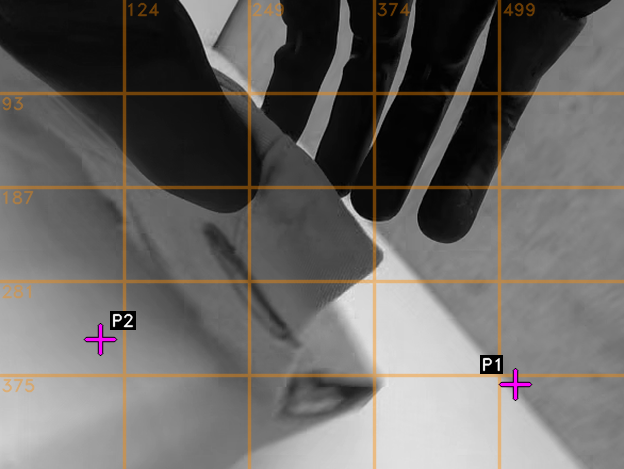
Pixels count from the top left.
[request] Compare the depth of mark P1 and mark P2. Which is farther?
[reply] mark P1
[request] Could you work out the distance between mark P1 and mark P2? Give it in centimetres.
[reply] 60.8 cm
